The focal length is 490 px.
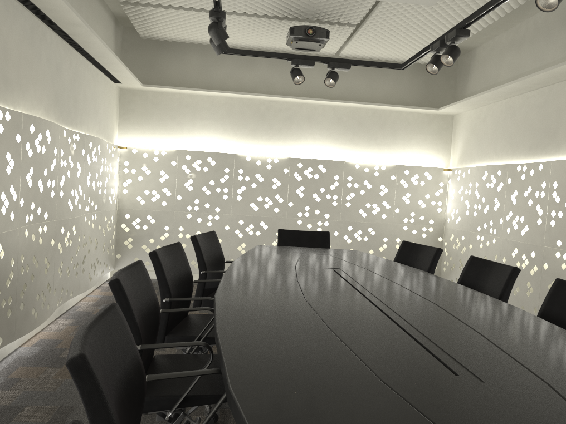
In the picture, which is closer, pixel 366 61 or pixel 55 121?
pixel 55 121

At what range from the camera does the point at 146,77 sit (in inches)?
207

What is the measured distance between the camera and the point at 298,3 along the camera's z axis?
3.76 metres

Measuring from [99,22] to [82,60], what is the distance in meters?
0.63

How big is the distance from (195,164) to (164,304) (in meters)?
3.28

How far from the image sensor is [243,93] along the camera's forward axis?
5143mm

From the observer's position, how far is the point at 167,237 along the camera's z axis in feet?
17.2

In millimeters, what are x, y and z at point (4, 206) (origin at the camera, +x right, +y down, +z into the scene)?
(-1458, -28, 2591)

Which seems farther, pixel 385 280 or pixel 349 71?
pixel 349 71

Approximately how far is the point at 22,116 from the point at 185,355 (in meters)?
1.73

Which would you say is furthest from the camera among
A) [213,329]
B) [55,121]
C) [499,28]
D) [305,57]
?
[499,28]

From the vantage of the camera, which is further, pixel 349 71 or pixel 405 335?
pixel 349 71

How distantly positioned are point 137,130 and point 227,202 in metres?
1.23

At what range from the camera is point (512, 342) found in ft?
4.90

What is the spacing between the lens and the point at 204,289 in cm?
303

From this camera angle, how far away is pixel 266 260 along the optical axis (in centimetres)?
284

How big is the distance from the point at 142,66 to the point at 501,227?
3921 mm

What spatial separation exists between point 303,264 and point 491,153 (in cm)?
287

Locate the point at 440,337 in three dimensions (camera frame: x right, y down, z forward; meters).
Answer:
(0.48, 0.38, 1.50)

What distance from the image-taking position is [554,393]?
1.11m

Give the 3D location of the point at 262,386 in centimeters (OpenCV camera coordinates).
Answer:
(-4, 37, 105)

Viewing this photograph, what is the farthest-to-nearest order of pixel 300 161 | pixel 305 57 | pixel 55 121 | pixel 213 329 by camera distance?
pixel 300 161
pixel 305 57
pixel 55 121
pixel 213 329

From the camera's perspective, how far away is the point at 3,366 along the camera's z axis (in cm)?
272
